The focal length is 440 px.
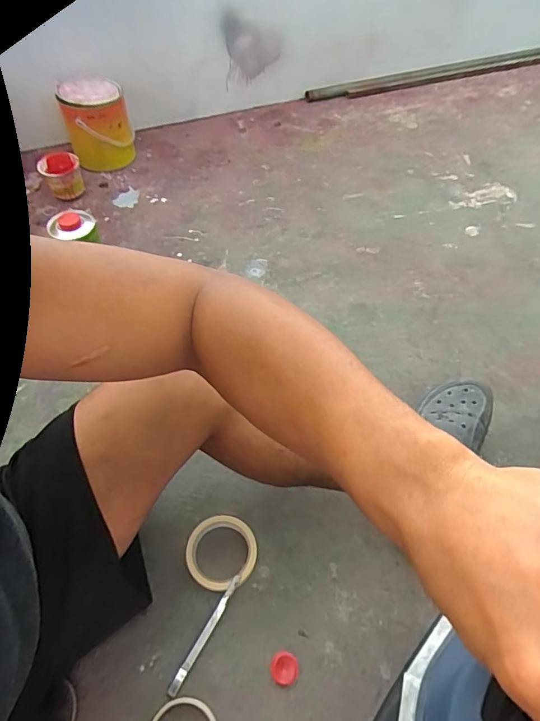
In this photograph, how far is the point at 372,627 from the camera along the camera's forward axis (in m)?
0.597

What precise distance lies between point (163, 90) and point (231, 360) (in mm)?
1402

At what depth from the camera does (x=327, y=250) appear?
1029mm

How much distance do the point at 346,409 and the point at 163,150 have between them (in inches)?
49.88

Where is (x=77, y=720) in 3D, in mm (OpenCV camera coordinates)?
(-230, 431, 529)

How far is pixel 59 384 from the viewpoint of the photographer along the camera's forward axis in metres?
0.798

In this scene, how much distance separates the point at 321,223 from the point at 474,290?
1.264ft

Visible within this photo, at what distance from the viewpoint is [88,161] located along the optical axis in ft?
3.902

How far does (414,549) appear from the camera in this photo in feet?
0.650

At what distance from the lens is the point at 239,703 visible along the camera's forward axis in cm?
55.0

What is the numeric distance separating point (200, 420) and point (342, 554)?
1.010 feet

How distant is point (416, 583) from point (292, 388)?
51.9 centimetres

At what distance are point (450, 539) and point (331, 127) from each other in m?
1.417

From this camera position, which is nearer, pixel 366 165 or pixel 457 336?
pixel 457 336

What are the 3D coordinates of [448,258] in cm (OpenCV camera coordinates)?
(41.4, -23.7, 102.6)

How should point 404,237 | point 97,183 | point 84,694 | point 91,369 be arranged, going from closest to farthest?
1. point 91,369
2. point 84,694
3. point 404,237
4. point 97,183

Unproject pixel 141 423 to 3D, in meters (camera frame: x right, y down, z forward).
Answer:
(-0.146, 0.072, 0.502)

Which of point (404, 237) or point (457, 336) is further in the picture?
point (404, 237)

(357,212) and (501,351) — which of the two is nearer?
(501,351)

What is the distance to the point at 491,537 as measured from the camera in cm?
17.0

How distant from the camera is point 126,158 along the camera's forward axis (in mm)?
1208

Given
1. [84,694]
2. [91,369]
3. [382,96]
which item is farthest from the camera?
[382,96]

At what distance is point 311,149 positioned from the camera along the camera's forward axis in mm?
1280
